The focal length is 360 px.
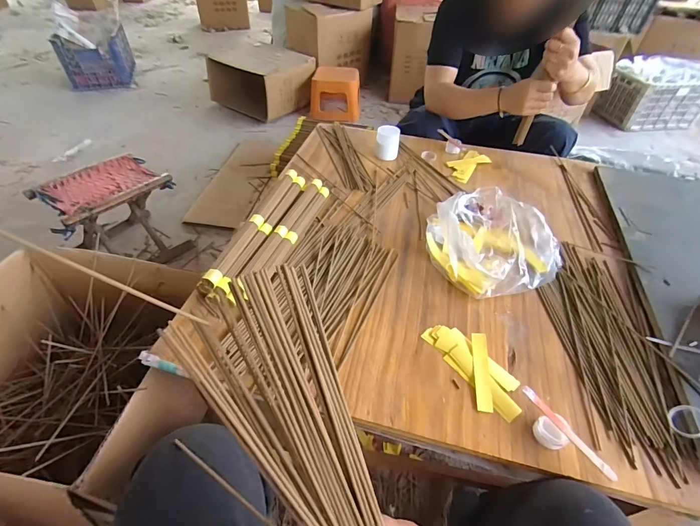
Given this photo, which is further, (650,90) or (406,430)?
(650,90)

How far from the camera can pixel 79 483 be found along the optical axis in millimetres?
423

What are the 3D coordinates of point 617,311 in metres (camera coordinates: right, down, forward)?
(0.427, 0.078, 0.573)

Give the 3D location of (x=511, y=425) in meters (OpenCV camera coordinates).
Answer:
(0.203, 0.204, 0.452)

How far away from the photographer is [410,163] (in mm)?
869

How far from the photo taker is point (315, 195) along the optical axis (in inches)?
29.04

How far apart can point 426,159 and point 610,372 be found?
1.930 ft

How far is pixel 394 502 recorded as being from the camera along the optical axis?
75.6cm

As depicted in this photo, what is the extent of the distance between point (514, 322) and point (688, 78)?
2318 millimetres

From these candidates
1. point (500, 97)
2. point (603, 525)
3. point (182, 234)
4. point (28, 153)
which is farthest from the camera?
point (28, 153)

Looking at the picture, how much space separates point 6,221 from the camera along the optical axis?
1.295 metres

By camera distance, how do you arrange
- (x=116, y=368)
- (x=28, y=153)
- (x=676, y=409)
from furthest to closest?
(x=28, y=153)
(x=116, y=368)
(x=676, y=409)

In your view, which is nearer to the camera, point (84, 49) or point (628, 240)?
point (628, 240)

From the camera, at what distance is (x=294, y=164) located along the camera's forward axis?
844 mm

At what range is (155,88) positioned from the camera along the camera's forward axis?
2113 millimetres

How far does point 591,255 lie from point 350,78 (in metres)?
1.636

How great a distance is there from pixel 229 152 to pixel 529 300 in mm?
1525

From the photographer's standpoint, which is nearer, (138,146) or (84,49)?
(138,146)

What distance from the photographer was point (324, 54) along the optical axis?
2010mm

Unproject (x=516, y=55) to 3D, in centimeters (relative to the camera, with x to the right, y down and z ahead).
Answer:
(47.0, -58.3, 101.3)

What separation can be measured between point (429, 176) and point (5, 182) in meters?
1.719

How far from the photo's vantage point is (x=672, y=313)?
0.557 metres

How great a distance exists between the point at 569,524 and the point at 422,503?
463mm
